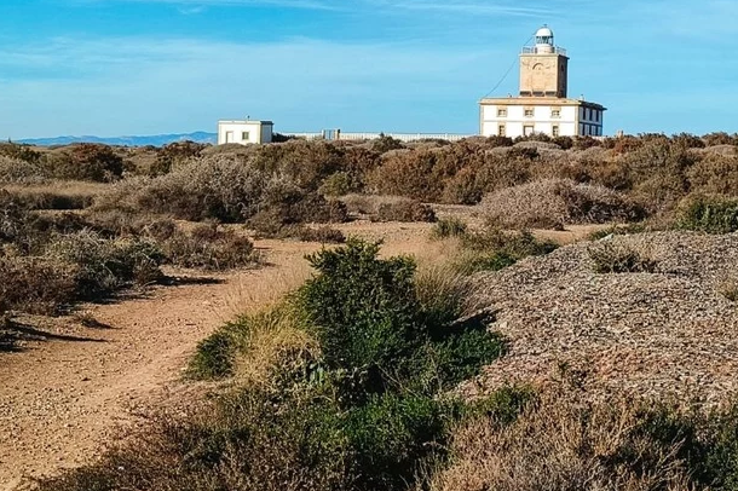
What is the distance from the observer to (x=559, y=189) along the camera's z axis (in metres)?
28.9

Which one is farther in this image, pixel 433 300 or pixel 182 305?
pixel 182 305

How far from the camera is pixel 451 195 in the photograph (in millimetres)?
33837

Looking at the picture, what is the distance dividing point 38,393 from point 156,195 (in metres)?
18.1

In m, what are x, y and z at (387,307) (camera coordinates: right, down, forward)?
(0.17, 0.57, 10.05)

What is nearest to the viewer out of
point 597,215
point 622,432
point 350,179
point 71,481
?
point 622,432

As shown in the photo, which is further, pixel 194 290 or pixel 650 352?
pixel 194 290

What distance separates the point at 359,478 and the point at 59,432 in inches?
174

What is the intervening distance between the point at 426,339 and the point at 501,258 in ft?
22.3

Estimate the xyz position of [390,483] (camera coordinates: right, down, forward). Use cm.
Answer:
(11, 121, 564)

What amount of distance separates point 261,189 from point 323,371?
786 inches

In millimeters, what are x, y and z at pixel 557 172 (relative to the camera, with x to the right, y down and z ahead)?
(5958, -2312, 34269)

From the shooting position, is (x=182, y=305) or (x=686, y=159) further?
(x=686, y=159)

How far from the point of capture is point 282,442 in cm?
562

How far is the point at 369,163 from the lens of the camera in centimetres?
3931

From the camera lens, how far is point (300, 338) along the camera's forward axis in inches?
381

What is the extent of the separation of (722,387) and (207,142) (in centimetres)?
6738

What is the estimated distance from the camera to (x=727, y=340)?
31.9ft

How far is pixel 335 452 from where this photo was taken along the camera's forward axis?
5581mm

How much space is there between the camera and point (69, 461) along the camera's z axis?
8346mm

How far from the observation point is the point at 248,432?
617 cm

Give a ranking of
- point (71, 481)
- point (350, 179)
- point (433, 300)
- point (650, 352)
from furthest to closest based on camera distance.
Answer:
point (350, 179)
point (433, 300)
point (650, 352)
point (71, 481)

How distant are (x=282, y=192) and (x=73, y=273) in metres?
12.2
